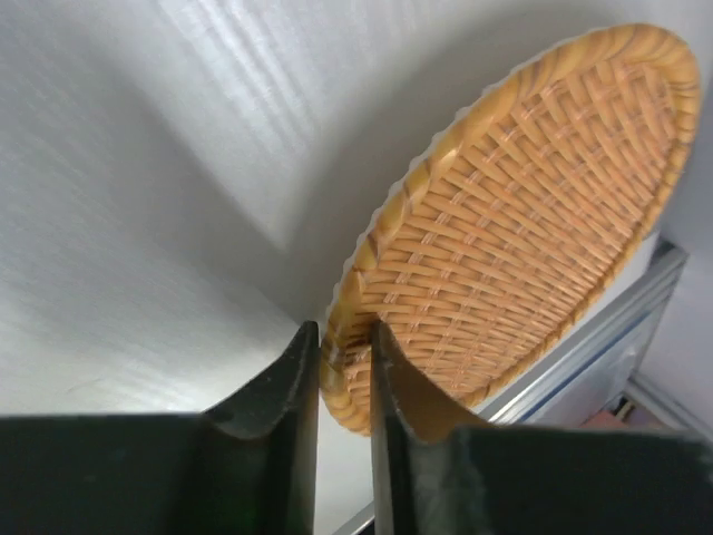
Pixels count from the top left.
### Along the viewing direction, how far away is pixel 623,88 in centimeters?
14.2 cm.

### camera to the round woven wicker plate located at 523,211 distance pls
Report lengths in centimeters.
15.7 cm.

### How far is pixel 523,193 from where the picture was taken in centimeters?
15.0 cm.

